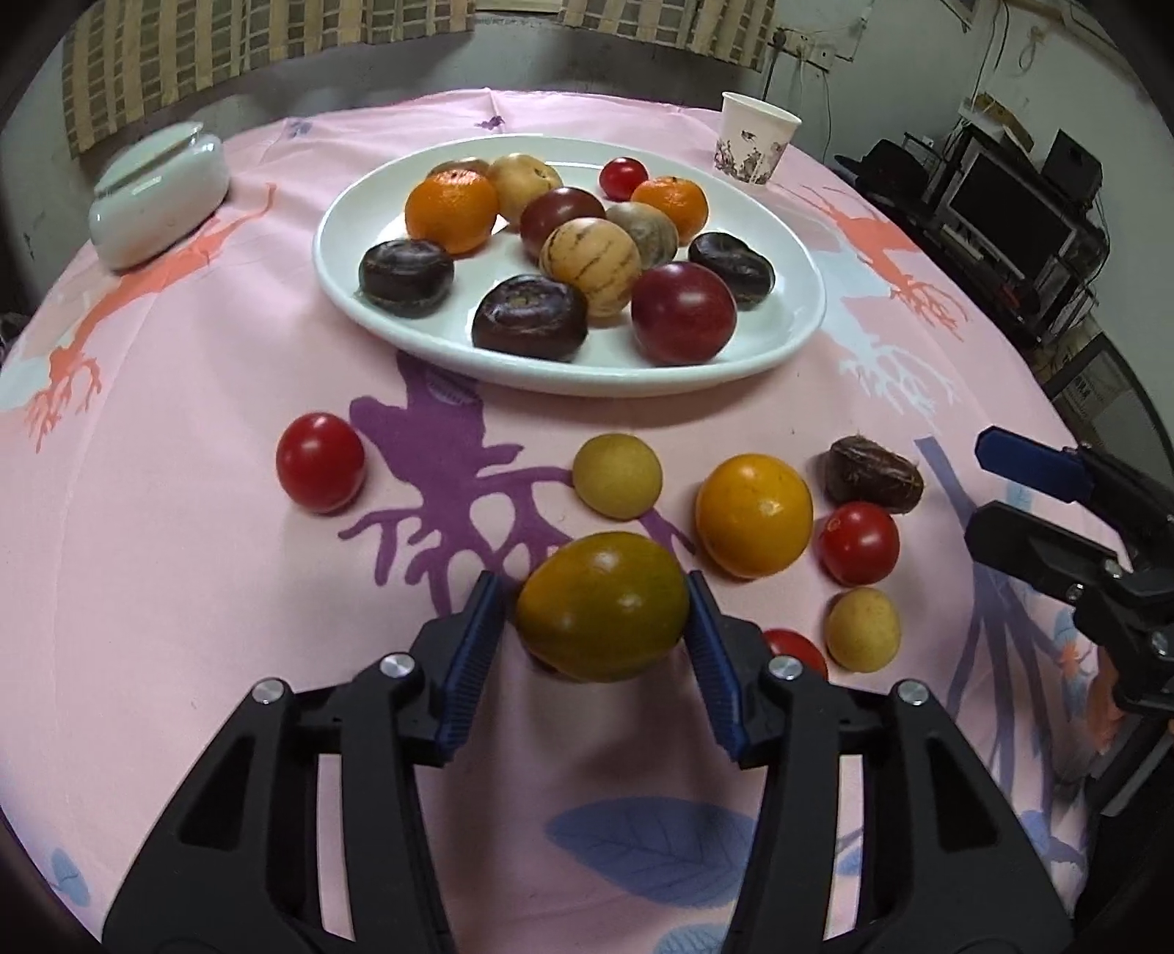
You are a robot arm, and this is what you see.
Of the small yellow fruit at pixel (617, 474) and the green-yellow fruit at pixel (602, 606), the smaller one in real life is the small yellow fruit.
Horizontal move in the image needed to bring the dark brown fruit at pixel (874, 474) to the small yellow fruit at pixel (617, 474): left.
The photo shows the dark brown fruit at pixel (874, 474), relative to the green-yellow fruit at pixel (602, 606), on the right.
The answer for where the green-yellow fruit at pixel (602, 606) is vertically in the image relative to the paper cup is down.
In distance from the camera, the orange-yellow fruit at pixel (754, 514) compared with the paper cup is closer.
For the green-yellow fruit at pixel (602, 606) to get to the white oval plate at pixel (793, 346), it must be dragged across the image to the right.
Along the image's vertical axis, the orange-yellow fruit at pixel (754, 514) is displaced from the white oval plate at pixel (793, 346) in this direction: down.
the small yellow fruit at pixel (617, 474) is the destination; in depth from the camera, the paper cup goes closer
